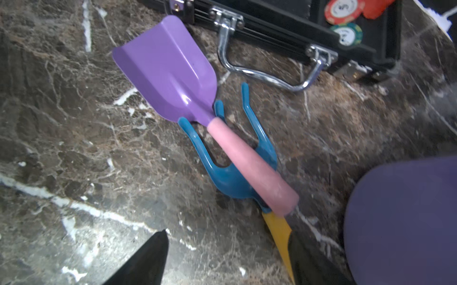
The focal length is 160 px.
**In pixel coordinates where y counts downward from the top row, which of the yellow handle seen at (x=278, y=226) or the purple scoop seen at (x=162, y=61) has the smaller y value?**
The purple scoop.

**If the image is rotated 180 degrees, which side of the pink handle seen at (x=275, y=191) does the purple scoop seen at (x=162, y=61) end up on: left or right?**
Right.

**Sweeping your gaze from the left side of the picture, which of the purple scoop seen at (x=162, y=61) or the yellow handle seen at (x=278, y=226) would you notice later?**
The yellow handle.

